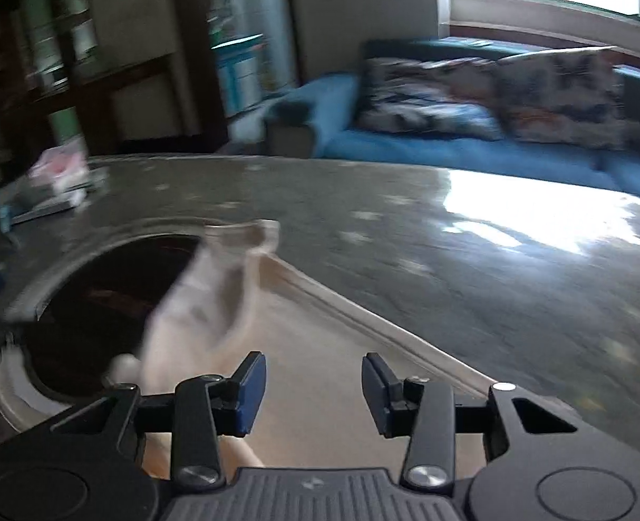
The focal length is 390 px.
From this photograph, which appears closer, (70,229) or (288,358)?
(288,358)

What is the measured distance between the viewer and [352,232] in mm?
396

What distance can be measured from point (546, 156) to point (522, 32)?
3.322 feet

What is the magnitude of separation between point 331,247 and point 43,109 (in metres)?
2.87

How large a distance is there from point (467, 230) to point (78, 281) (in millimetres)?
430

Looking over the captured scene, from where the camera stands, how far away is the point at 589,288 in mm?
289

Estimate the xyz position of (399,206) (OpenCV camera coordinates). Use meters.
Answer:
(0.089, -0.060, 0.428)

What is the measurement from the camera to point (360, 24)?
178.6 cm

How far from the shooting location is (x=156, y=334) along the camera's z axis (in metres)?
0.28

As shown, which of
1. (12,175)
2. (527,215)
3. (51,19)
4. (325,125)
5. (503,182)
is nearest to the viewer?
(527,215)

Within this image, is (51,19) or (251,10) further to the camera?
(251,10)

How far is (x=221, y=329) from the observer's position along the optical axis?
294mm

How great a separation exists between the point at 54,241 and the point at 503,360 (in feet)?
1.83

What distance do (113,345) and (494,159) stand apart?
1.36 meters

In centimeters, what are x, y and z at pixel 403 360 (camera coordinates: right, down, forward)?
(5.6, 6.8, 25.4)

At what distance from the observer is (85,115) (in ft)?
8.17

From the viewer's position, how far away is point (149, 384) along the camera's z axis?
234mm

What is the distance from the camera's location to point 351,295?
321 mm

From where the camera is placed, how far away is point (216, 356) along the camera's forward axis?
10.66 inches

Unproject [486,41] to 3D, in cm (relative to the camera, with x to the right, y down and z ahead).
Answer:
(87.2, -113.9, 166.6)

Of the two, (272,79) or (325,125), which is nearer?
(325,125)

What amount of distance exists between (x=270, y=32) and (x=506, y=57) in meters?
3.21

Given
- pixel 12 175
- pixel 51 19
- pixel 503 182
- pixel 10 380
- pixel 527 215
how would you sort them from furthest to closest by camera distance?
1. pixel 12 175
2. pixel 51 19
3. pixel 503 182
4. pixel 527 215
5. pixel 10 380
